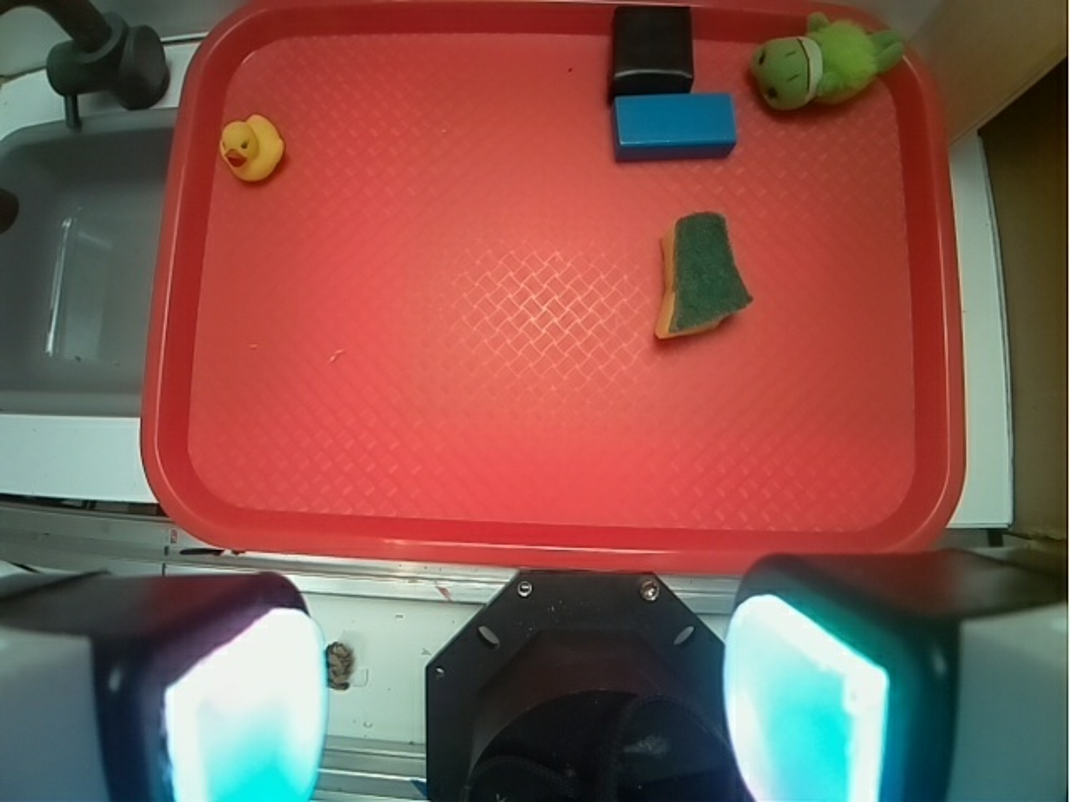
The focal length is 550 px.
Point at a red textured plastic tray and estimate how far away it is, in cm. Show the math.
Position in the image: (417, 383)
Edge pixels: (156, 287), (957, 287)
Apparent size = 957 - 156 = 801 px
Actual size ≈ 41.9 cm
Distance from the camera = focal length × actual size / apparent size = 550 × 41.9 / 801 = 28.8 cm
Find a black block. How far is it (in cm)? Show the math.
Position in the image: (652, 52)
Edge pixels: (612, 54), (692, 54)
Apparent size = 692 - 612 = 80 px
Actual size ≈ 4.1 cm
Distance from the camera = focal length × actual size / apparent size = 550 × 4.1 / 80 = 28.2 cm
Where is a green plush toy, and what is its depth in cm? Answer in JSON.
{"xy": [820, 65], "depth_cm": 25.6}
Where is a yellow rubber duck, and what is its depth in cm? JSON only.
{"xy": [253, 149], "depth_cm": 28.5}
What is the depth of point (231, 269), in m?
0.297
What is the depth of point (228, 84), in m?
0.306
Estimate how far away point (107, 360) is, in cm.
30.6
